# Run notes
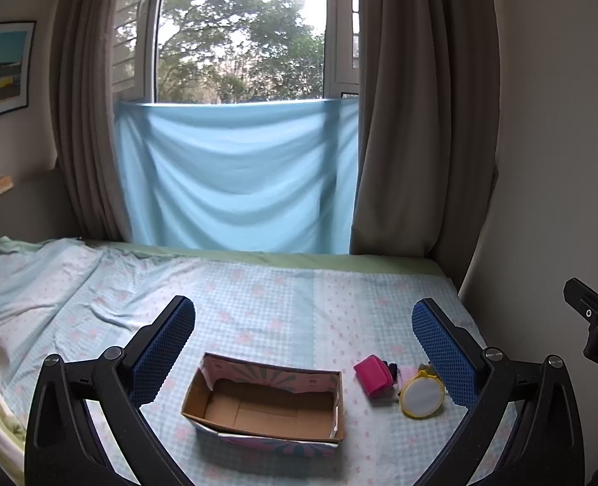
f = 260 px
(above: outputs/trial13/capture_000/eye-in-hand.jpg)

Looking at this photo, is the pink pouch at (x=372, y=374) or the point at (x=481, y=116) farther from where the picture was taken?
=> point at (x=481, y=116)
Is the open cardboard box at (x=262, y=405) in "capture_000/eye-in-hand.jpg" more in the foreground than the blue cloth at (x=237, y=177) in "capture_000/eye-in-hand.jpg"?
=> Yes
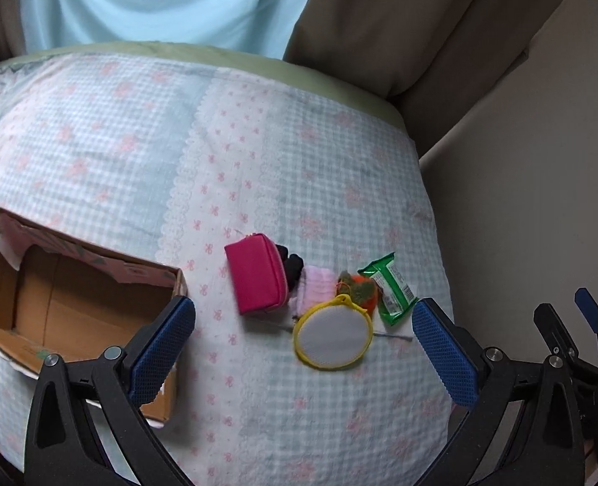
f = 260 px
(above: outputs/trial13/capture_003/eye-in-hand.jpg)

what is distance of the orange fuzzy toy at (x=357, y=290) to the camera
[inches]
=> 13.8
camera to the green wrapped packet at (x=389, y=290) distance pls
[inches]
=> 15.1
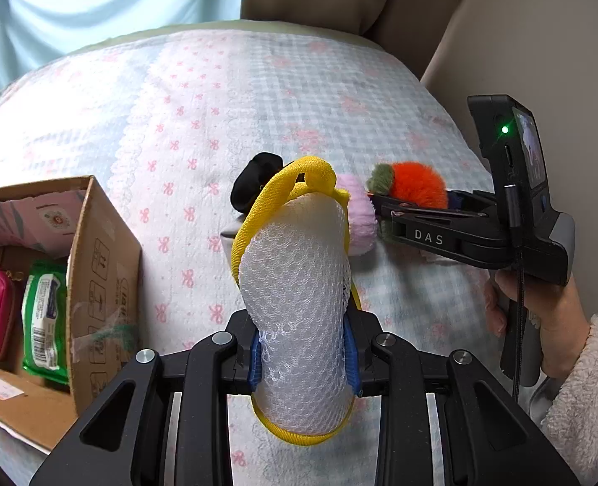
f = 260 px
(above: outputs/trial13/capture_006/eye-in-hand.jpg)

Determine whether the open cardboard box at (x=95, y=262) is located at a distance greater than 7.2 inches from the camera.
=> No
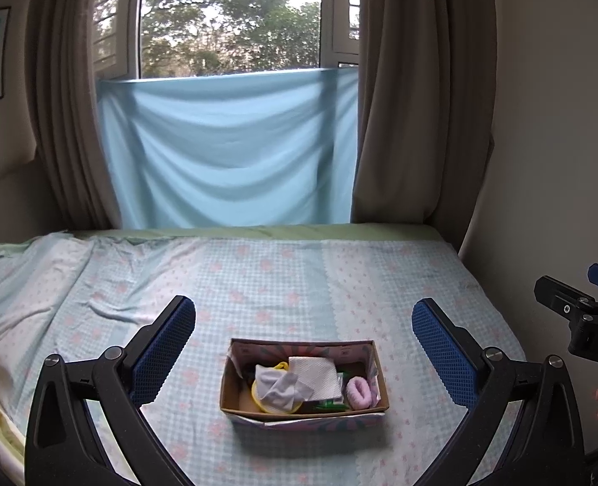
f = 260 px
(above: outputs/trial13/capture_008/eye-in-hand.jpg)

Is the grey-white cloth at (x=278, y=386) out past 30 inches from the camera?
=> No
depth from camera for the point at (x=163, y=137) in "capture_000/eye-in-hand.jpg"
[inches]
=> 42.4
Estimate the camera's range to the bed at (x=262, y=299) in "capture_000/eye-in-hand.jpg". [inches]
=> 33.4
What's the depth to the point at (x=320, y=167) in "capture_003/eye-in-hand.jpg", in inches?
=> 18.9
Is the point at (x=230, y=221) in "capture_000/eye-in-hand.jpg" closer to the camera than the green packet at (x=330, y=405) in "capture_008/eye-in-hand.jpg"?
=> No
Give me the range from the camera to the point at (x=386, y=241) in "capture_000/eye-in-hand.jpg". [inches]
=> 41.2
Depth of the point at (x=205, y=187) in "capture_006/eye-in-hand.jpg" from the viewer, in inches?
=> 9.6
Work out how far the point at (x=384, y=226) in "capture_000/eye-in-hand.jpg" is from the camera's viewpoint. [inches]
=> 39.7
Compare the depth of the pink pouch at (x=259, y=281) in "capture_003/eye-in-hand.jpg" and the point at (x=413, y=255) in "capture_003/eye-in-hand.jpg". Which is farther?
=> point at (x=413, y=255) in "capture_003/eye-in-hand.jpg"
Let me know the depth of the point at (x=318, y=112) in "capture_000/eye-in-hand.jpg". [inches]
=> 39.7
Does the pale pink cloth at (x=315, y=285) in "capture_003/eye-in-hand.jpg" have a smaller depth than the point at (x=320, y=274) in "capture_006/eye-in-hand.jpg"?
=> No
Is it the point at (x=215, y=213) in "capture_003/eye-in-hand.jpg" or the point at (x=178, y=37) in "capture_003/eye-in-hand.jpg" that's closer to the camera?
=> point at (x=215, y=213) in "capture_003/eye-in-hand.jpg"
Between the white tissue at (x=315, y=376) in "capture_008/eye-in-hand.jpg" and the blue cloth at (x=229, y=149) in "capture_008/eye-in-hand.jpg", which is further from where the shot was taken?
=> blue cloth
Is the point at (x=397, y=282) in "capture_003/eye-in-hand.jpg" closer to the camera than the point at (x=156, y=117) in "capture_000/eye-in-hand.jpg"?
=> Yes
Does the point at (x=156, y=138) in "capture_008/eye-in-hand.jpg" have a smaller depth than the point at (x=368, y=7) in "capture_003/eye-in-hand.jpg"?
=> No
